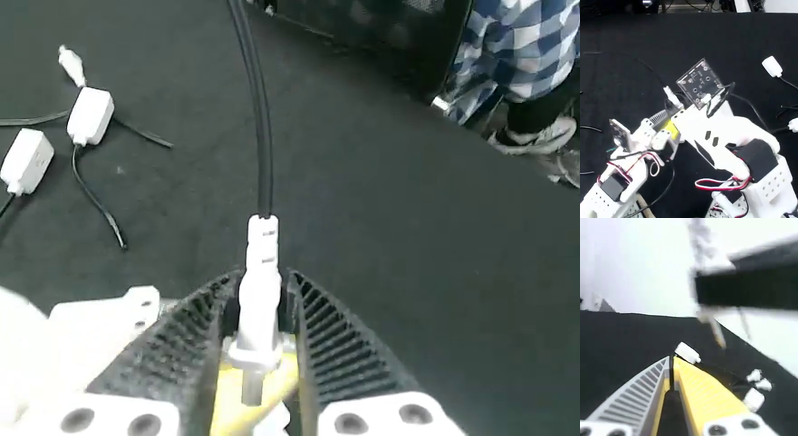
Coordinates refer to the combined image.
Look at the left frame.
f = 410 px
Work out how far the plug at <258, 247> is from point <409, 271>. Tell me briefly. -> About 10.6 inches, straight-line.
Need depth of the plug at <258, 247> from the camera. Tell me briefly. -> About 4.9 inches.
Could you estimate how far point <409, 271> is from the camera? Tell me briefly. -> I'd say 14.3 inches.
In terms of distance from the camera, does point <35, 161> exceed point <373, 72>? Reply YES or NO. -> NO.
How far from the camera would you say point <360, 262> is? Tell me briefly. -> 14.3 inches.
